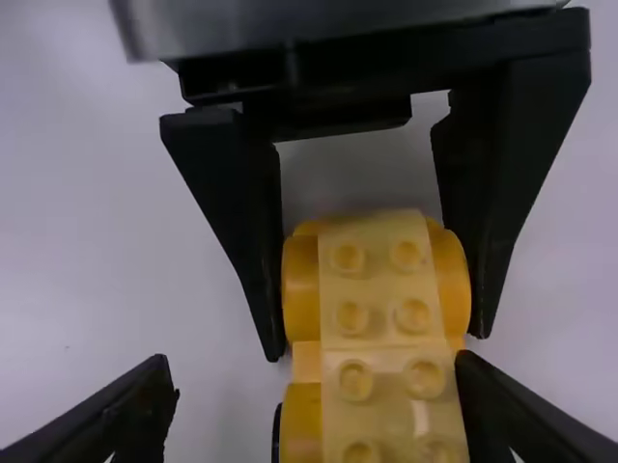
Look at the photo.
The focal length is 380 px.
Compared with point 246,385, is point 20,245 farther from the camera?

yes

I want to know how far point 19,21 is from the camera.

0.233 metres

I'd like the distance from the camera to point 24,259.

0.160 metres

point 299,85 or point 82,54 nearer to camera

point 299,85

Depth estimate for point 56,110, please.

0.197 metres

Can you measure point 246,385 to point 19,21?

0.263 metres

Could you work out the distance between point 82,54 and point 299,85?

0.195 metres

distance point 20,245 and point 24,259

0.008 metres

